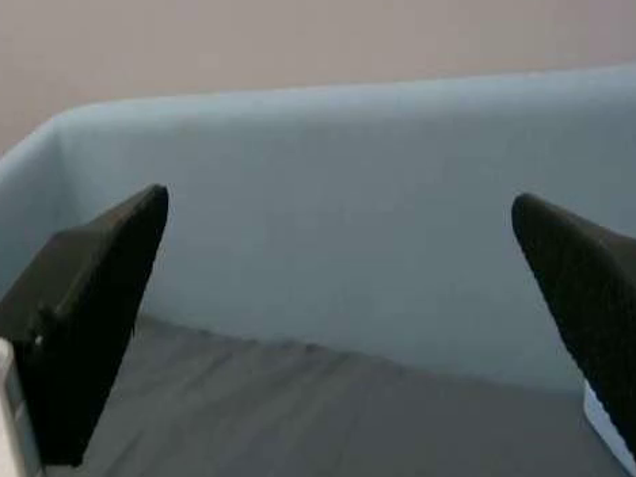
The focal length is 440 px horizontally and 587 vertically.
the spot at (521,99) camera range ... 66.5 cm
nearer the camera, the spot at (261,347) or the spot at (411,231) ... The spot at (411,231)
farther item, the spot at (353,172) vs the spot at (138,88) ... The spot at (138,88)
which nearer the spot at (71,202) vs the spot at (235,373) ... The spot at (235,373)
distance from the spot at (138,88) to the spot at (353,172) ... 57.4 cm
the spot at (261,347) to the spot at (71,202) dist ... 54.0 cm
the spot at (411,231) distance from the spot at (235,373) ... 38.7 cm
